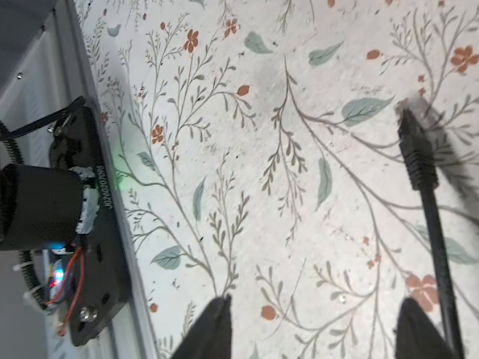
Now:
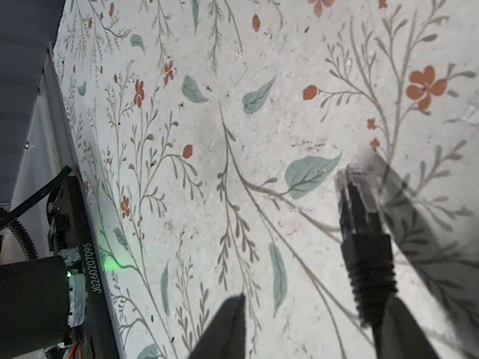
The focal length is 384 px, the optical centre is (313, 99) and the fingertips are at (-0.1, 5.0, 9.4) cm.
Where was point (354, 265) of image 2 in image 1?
[412, 151]
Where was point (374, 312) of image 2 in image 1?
[423, 178]
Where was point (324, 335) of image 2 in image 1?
[361, 218]
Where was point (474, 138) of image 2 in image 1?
out of view
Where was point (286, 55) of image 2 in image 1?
[356, 27]
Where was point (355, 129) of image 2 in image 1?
[408, 81]
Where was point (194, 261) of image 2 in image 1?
[236, 175]
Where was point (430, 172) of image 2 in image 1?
[460, 110]
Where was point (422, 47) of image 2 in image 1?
[466, 34]
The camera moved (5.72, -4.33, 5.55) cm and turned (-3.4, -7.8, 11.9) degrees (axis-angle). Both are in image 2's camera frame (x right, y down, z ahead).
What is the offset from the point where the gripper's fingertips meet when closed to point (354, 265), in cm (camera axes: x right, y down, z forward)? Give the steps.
In image 1: (412, 151)
Lens distortion: small
Without the rotation = (412, 151) rotated by (3.4, 7.8, -11.9) degrees = (476, 102)
Parallax in y = 102 - 265 = -163 px
Pixels from centre = 102 - 99 = 3 px
Depth = (focal length * move down - pixels from centre * move ahead) / parallax = (384 * (-4.33) - 3 * 5.55) / (-163) = (-1662.72 - 16.65) / (-163) = -1679.37 / (-163) = 10.3 cm
Right of the camera ~ 1.1 cm
Down from the camera ~ 4.2 cm
From the fingertips = (right, down, depth) - fingertips = (1.1, 4.2, 10.3) - (-0.1, 5.0, 9.4) = (1.2, -0.8, 0.9) cm
Would the fingertips close on that exact spot? maybe
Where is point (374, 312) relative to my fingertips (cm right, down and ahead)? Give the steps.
In image 1: (423, 178)
Lens distortion: small
Without the rotation = (423, 178) rotated by (3.4, 7.8, -11.9) degrees = (493, 127)
Parallax in y = 127 - 312 = -185 px
Pixels from centre = 127 - 99 = 28 px
Depth = (focal length * move down - pixels from centre * move ahead) / parallax = (384 * (-4.33) - 28 * 5.55) / (-185) = (-1662.72 - 155.4) / (-185) = -1818.12 / (-185) = 9.8 cm
Right of the camera ~ 1.6 cm
Down from the camera ~ 5.1 cm
From the fingertips = (right, down, depth) - fingertips = (1.6, 5.1, 9.8) - (-0.1, 5.0, 9.4) = (1.7, 0.1, 0.4) cm
Would the fingertips close on that exact spot? yes
